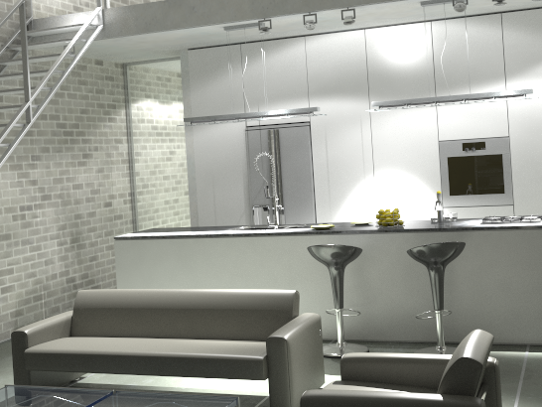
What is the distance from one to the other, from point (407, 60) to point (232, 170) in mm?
2317

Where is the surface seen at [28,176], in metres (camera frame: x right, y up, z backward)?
(-2.56, 0.28, -9.10)

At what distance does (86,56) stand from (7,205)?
2.38 meters

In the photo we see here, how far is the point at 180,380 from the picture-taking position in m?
6.79

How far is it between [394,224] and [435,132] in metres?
1.78

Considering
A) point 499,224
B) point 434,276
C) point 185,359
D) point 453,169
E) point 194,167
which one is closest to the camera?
point 185,359

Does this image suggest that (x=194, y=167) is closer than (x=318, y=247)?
No

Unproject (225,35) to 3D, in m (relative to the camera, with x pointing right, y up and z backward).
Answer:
(-0.48, 1.80, -9.36)

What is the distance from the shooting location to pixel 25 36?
297 inches

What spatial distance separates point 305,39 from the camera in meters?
9.79

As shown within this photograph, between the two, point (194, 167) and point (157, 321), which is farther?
point (194, 167)

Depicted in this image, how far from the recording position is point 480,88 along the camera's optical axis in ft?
30.4

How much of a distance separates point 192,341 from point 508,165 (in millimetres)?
4445

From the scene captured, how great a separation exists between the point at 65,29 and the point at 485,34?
14.2 ft

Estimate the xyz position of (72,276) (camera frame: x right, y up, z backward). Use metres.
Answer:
(-2.25, -0.83, -9.89)

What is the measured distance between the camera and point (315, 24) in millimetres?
9061

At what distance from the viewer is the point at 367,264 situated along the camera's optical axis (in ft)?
25.6

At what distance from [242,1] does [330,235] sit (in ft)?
7.94

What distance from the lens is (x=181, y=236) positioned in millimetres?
8348

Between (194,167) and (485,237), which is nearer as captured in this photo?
(485,237)

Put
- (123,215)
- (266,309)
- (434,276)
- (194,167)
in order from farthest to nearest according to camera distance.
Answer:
(123,215) → (194,167) → (434,276) → (266,309)

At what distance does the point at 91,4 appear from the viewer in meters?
10.5

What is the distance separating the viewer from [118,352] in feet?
19.5
